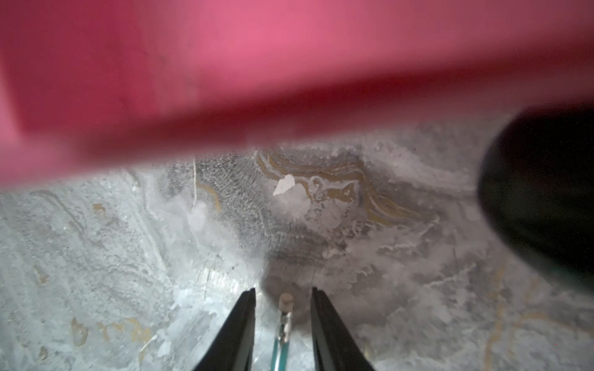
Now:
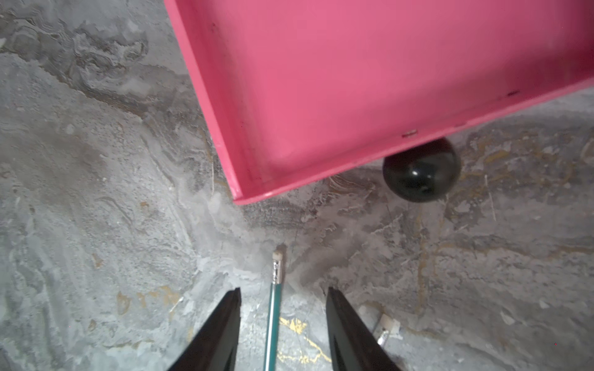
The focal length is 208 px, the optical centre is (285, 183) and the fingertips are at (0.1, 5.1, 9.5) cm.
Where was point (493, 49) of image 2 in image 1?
out of view
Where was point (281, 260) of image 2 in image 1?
[291, 310]
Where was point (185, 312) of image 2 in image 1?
[159, 354]
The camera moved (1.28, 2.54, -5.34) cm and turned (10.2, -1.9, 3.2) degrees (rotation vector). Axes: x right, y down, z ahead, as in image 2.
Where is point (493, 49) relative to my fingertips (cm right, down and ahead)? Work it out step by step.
In image 1: out of view, so can't triangulate
Depth ≈ 11.1 cm
Right of the camera ≈ 11.2 cm
Down from the camera ≈ -6.7 cm
Offset = (right, down, depth) − fingertips = (11.2, -6.7, 11.1) − (0.1, 5.1, 9.5) = (11.1, -11.8, 1.6) cm
Between the fingers? no
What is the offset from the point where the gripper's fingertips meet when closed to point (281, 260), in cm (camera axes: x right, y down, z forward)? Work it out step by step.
In image 1: (291, 310)
Lens distortion: small
With the camera's turn undone = (291, 310) rotated by (-10.2, 1.9, -3.2) degrees = (309, 367)
Parallax in y = 367 − 260 = 107 px
Pixels from centre = 367 − 183 = 184 px
Depth = (focal length × move down − pixels from centre × move ahead) / parallax = (208 × 2.54 − 184 × (-5.34)) / 107 = (528.32 − (-982.56)) / 107 = 1510.88 / 107 = 14.1 cm
Right of the camera ≈ -0.3 cm
Down from the camera ≈ 4.9 cm
Offset = (right, down, depth) − fingertips = (-0.3, 4.9, 14.1) − (0.1, 5.1, 9.5) = (-0.4, -0.2, 4.6) cm
Between the fingers? no
